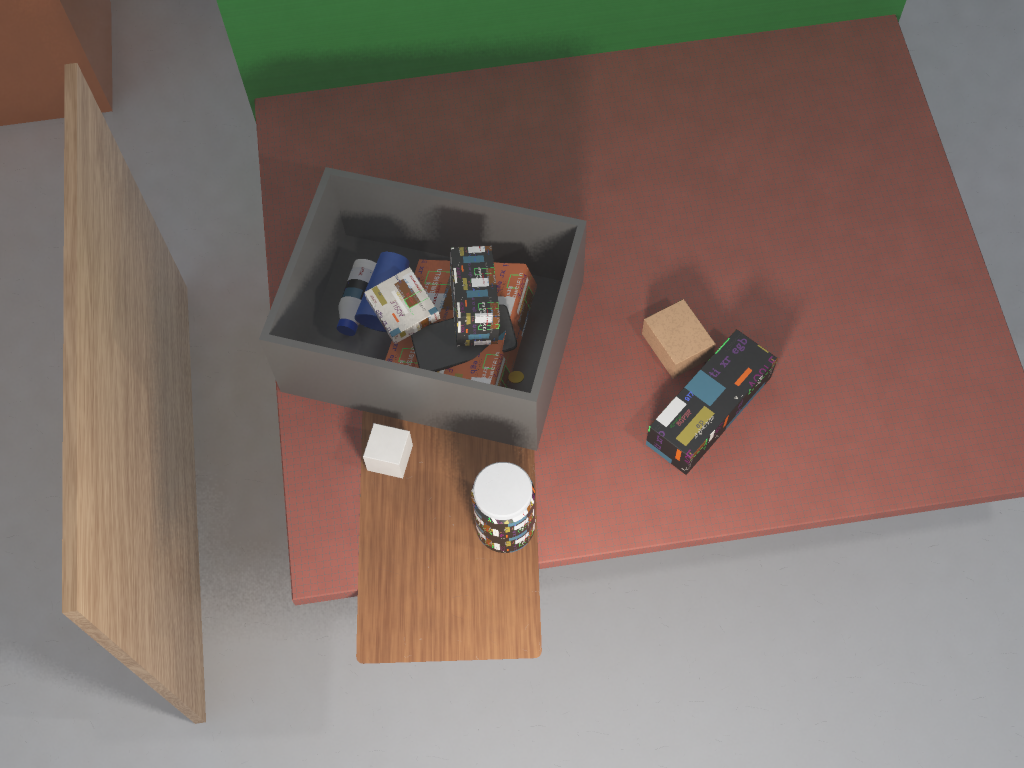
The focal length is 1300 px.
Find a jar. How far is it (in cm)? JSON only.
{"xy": [504, 507], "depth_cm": 172.1}
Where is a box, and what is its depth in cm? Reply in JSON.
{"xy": [402, 305], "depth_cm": 187.5}
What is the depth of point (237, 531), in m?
2.506
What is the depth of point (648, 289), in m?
2.029
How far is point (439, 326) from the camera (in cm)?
188.8
